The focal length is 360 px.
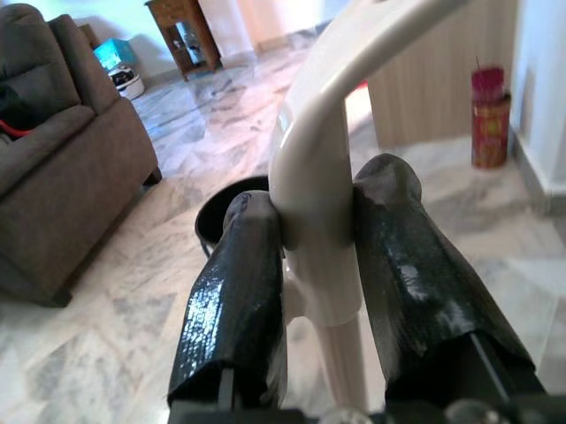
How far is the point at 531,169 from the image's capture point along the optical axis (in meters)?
1.017

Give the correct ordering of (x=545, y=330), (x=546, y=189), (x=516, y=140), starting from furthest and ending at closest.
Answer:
(x=516, y=140) > (x=546, y=189) > (x=545, y=330)

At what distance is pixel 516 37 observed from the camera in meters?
1.095

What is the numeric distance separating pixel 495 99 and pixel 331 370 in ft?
3.738

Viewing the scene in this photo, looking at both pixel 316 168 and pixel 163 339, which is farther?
pixel 163 339

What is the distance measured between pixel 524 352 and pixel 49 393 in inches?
52.81

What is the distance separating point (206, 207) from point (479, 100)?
86.2 cm

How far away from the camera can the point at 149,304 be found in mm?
1207

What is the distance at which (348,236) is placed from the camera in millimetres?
94

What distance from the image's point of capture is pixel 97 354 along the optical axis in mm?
1119

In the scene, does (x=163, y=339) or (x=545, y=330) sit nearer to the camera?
(x=545, y=330)

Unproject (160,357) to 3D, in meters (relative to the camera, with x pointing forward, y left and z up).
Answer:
(1.029, 0.352, -0.426)

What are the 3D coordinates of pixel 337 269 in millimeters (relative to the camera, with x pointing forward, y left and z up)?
(100, -15, -17)

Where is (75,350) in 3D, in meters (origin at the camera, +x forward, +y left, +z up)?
(1.165, 0.673, -0.459)

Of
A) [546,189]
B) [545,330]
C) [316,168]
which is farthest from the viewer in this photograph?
[546,189]

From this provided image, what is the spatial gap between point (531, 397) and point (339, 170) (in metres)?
0.066

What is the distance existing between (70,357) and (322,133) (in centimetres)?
136.9

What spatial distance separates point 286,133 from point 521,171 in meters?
1.264

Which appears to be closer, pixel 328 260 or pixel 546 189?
pixel 328 260

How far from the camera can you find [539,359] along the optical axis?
2.446 ft

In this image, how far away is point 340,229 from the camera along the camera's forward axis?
91 mm

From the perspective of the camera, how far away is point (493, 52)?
1.144m

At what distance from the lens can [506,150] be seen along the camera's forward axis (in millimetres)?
1133
